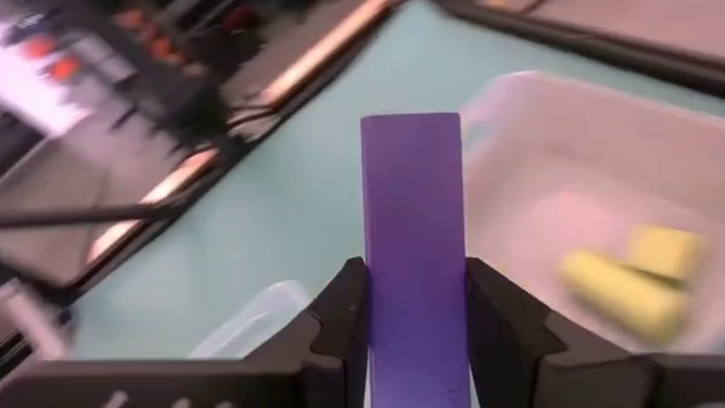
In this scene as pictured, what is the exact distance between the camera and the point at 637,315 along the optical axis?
8.22 inches

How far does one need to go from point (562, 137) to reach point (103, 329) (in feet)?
2.038

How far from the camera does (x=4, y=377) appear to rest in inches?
26.43

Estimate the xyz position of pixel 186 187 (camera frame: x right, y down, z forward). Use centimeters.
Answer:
(-28.4, -2.6, 65.9)

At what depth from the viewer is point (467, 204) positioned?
0.336 meters

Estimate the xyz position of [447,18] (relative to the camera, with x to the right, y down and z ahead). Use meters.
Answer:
(0.114, -0.249, 0.543)

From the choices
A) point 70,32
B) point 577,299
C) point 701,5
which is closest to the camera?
point 577,299

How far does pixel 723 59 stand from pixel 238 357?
42.0cm

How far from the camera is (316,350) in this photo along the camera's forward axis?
0.060 metres

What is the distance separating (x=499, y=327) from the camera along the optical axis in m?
0.071

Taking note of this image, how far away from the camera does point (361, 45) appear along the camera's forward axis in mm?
619

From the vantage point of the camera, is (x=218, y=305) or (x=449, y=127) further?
(x=218, y=305)

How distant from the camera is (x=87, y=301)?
2.119 feet

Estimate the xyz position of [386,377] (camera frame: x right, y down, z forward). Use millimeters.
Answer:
(6, 41, 95)

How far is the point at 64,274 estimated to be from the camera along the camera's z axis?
2.136ft

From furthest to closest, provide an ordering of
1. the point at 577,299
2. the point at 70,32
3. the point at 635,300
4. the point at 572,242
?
the point at 70,32, the point at 572,242, the point at 577,299, the point at 635,300

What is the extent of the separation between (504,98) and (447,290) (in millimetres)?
243

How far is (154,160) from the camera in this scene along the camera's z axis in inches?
104.56

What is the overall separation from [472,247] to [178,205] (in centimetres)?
49.1

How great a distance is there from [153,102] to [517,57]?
0.450 metres

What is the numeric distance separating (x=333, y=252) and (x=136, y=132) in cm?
259.9

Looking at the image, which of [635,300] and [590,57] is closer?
[635,300]

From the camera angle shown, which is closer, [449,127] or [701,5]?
[449,127]
